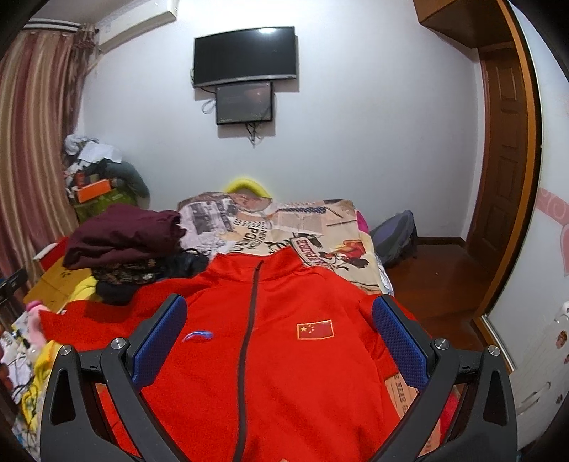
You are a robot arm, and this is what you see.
1. Of the two, the large red zip jacket @ (277, 341) and the printed bedsheet @ (284, 227), which one is farther back?
the printed bedsheet
2. Can you tell how far the backpack @ (395, 238) is from the camera (cm)?
Depth: 135.9 centimetres.
3. how far away is the maroon garment @ (124, 234) from the camera in this shot
In cm, please.
Somewhere near 36.5 centimetres.
4. Depth of the spot at (325, 222) from the viewer (cm)?
80.6 centimetres from the camera.
5. Checking: how far is the printed bedsheet @ (284, 227) from the spot at (330, 55) (cm)?
Roughly 130.8 centimetres.
